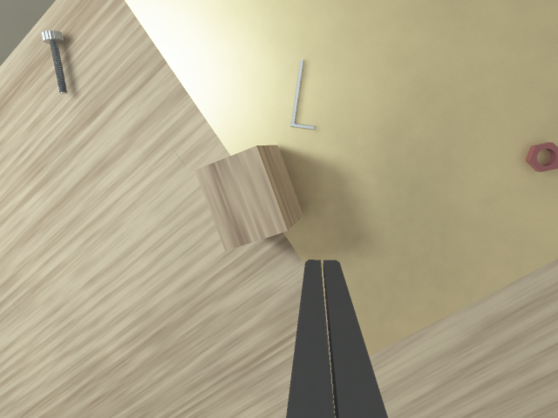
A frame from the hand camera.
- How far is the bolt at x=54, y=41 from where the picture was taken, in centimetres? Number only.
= 31.4
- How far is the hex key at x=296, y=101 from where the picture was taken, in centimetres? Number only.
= 28.3
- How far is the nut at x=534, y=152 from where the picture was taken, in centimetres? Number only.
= 24.9
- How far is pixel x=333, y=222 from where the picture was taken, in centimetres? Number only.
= 29.3
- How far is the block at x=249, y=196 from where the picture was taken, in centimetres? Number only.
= 25.0
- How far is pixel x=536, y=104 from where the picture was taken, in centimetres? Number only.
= 25.2
